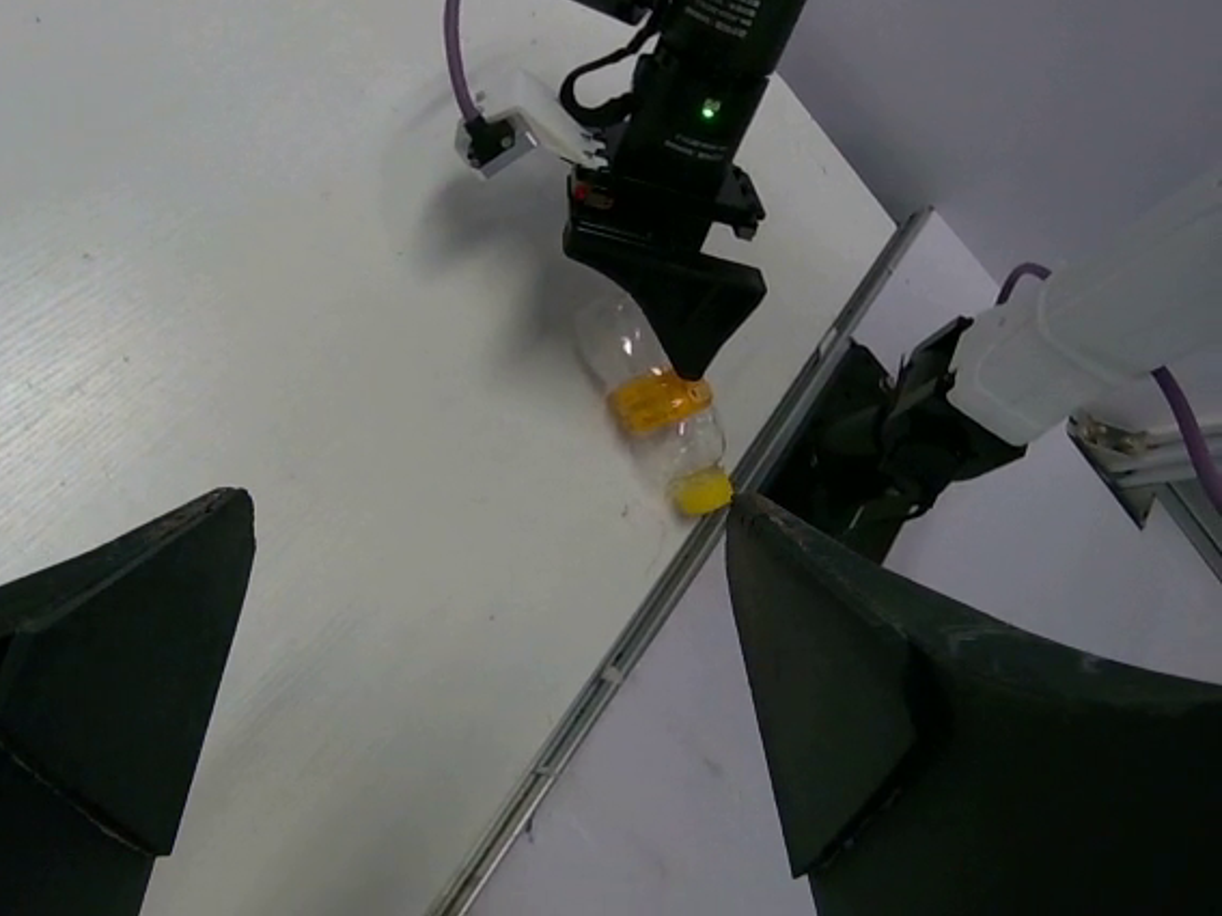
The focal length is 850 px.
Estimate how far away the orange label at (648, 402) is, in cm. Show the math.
Actual size ≈ 5.6 cm
Edges: (616, 415), (704, 381)
Apparent size = √((704 − 616)² + (415 − 381)²) = 94 px
Distance from the camera = focal length × actual size / apparent size = 850 × 5.6 / 94 = 50.6 cm
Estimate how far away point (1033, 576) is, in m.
0.684
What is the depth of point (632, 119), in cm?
40.7
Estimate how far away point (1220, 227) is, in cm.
35.1
